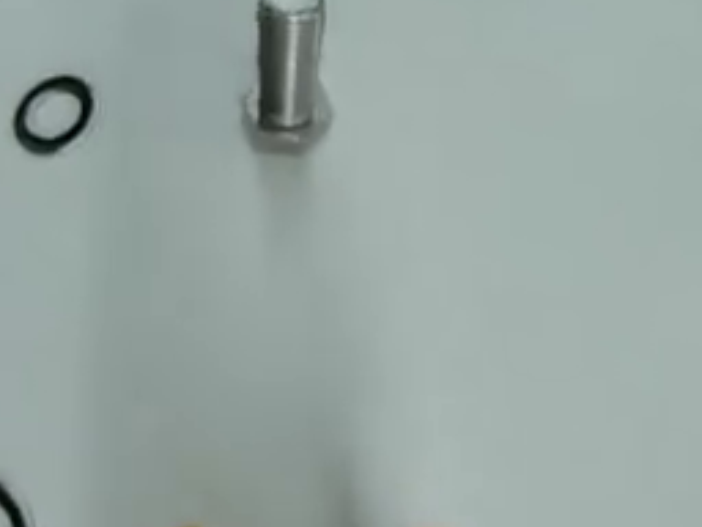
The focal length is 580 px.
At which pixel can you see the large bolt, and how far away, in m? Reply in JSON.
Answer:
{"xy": [289, 59], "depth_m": 0.165}

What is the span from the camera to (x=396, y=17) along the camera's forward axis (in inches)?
9.26

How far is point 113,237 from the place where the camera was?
189mm

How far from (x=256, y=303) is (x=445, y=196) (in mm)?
79

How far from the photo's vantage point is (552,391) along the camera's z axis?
195 mm

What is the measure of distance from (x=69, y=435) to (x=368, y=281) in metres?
0.11

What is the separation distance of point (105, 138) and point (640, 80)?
24.1 cm

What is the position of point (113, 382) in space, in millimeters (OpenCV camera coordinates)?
(-76, 39, 174)

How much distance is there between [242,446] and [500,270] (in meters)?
0.11

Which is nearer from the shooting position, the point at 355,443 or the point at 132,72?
the point at 355,443

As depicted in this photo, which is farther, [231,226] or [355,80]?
[355,80]

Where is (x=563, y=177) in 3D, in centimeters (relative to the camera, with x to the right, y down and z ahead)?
(8.6, -3.5, 22.3)

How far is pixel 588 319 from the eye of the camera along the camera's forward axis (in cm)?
20.6

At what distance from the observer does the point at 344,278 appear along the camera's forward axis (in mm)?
196

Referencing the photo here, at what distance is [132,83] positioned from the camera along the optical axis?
208 mm

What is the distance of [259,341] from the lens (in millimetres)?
186

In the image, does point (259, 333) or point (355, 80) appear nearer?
point (259, 333)

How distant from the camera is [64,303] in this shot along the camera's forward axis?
179 millimetres
